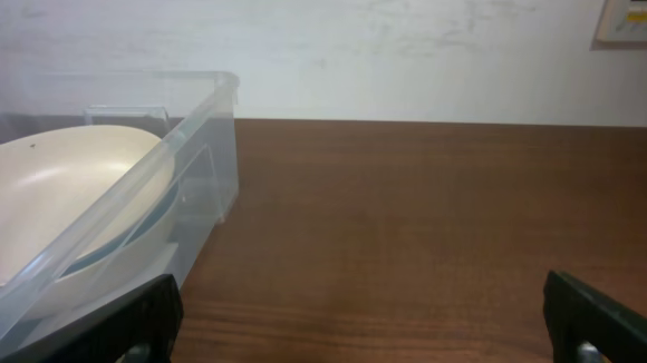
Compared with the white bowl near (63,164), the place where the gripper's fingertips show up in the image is lower.
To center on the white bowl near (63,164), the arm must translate left.
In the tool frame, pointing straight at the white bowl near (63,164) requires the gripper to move down.
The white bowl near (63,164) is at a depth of 15 in.
